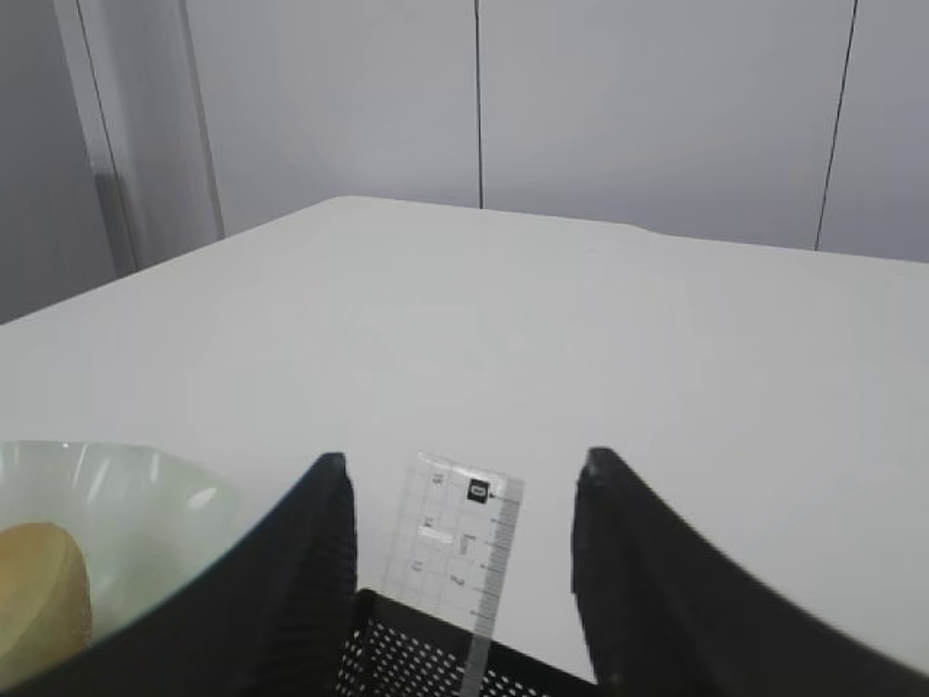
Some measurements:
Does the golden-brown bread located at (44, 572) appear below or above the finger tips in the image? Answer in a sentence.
In the image, the golden-brown bread located at (44, 572) is below the finger tips.

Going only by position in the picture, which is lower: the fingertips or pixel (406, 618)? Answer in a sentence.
In the picture, pixel (406, 618) appears lower than the fingertips.

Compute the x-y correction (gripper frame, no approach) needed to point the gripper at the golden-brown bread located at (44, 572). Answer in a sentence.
The planar move that aligns the end effector with the golden-brown bread located at (44, 572) is 148 mm to the left and 116 mm down.

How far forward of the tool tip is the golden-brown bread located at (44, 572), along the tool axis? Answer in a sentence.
Along where the gripper points, the separation between its tips and the golden-brown bread located at (44, 572) is 102 mm.

